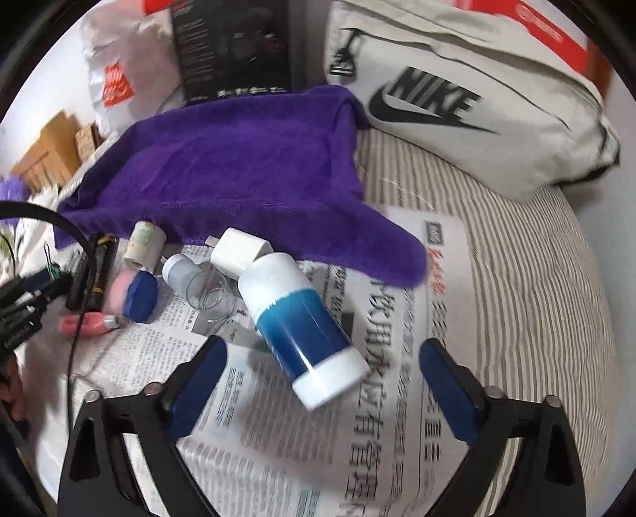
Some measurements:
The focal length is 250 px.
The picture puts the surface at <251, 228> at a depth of 143 mm.
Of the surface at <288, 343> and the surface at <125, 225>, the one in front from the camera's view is the surface at <288, 343>.
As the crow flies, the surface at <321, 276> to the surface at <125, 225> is 165 mm.
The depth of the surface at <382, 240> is 133 mm.
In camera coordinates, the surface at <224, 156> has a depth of 222 mm.
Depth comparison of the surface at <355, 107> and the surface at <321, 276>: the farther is the surface at <355, 107>.
